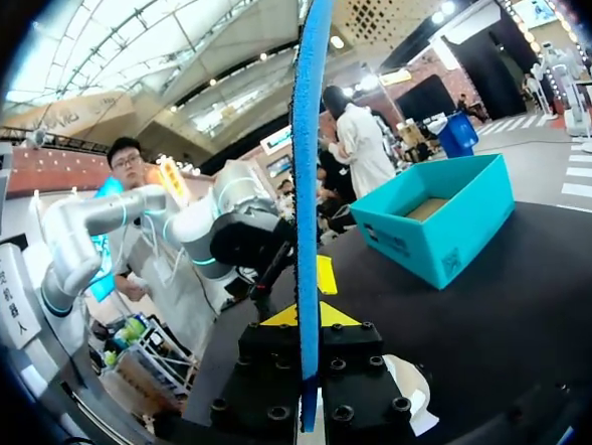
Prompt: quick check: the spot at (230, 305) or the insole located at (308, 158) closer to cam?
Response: the insole located at (308, 158)

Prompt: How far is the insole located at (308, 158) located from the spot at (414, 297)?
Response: 0.38 metres

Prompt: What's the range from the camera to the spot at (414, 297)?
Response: 0.33 metres

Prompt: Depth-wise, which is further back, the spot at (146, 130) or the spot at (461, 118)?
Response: the spot at (146, 130)

